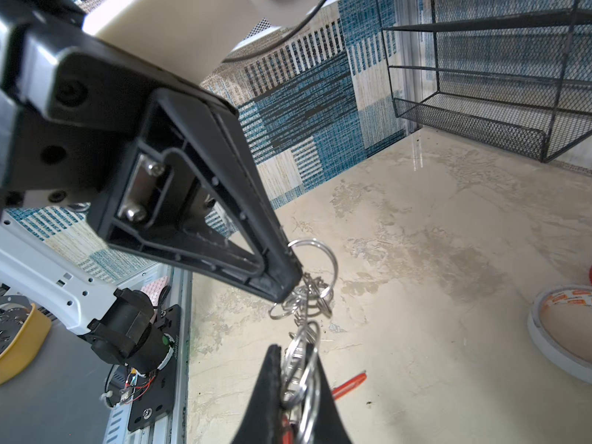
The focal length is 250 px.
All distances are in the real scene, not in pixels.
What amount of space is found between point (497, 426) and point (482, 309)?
11.9cm

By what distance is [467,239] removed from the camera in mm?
402

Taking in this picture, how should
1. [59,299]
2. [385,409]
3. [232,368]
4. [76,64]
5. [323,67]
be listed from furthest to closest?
[323,67], [232,368], [59,299], [385,409], [76,64]

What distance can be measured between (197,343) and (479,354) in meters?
0.423

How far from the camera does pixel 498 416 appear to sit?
0.833 feet

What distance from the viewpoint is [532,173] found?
0.450 m

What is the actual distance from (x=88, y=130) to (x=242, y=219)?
0.187 ft

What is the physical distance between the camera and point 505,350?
28.7 cm

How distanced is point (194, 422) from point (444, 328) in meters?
0.361

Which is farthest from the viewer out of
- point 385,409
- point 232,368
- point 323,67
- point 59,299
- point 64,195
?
point 323,67

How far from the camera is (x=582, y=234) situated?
347 millimetres

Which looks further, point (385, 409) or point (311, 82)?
point (311, 82)

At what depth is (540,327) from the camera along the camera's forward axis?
0.272 meters

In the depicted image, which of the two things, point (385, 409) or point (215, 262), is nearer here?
point (215, 262)

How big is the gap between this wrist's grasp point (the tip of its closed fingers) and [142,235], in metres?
0.074

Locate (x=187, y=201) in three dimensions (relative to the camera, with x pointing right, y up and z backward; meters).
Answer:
(-0.049, 0.009, -0.112)

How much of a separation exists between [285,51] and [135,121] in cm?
58.1

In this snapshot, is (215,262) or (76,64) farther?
(215,262)

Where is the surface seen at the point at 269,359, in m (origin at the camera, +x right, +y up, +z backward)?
(-0.009, -0.043, -0.085)

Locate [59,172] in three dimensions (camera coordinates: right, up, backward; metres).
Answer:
(-0.080, 0.015, -0.082)

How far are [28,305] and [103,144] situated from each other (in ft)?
2.785

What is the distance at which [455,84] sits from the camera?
22.27 inches

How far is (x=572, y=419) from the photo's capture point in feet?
0.776

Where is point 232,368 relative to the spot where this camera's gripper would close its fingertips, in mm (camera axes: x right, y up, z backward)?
(-97, -165, -296)

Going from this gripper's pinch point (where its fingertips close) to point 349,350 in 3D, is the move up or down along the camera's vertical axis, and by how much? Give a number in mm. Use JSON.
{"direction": "down", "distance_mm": 115}

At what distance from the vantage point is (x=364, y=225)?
1.666 feet

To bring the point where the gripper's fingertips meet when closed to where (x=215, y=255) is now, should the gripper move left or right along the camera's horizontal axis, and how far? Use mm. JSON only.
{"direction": "left", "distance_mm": 30}
